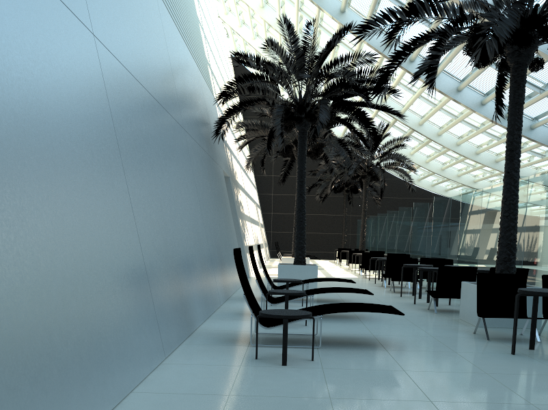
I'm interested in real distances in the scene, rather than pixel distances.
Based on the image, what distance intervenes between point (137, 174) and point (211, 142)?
9.25 meters

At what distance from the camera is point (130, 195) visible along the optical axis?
6.18 m

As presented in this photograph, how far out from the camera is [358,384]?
514 cm

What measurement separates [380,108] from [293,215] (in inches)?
982

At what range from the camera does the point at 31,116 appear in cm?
408

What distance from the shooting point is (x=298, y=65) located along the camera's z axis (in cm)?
1567

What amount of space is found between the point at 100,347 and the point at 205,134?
10810 millimetres

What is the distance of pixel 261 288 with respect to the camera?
31.2 ft

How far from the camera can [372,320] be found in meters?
9.56

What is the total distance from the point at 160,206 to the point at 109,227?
2350 mm

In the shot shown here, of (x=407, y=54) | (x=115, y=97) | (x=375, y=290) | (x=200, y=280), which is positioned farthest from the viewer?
(x=375, y=290)

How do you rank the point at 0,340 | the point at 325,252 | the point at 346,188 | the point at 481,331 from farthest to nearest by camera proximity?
the point at 325,252 → the point at 346,188 → the point at 481,331 → the point at 0,340

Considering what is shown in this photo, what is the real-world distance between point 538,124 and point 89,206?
1909 cm

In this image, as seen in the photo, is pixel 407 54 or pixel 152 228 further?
pixel 407 54

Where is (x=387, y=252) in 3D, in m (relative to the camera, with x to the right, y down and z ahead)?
(4.97, 2.05, 26.04)

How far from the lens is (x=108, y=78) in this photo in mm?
6422

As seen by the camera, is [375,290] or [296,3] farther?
[296,3]

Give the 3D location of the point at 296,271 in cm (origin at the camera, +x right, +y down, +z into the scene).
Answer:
(57, 166, 1483)

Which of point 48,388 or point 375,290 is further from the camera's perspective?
point 375,290

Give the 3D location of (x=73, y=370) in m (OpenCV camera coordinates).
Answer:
(-1.27, 1.04, 3.67)

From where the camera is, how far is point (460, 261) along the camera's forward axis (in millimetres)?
14713

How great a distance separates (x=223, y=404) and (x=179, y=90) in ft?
27.2

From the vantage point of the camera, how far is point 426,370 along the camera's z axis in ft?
19.1
